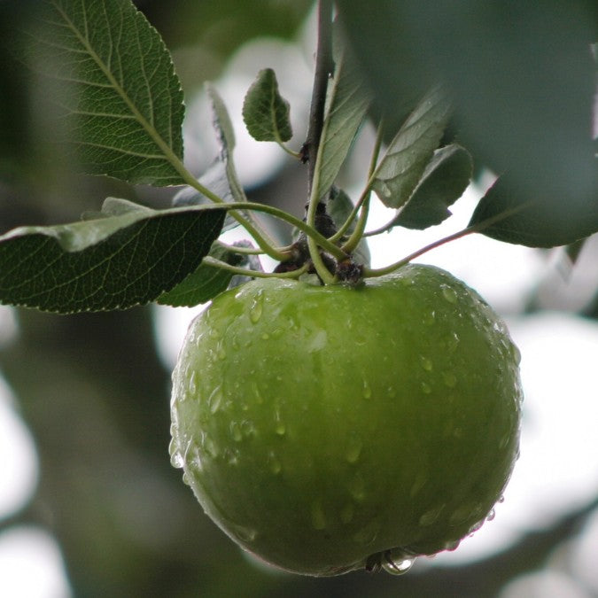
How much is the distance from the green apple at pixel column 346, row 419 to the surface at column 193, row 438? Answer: Approx. 0.038 metres.
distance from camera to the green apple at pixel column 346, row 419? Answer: Approx. 0.283 metres.
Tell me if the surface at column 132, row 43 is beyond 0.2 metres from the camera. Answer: Yep.
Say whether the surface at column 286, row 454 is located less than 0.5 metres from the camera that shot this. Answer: Yep.
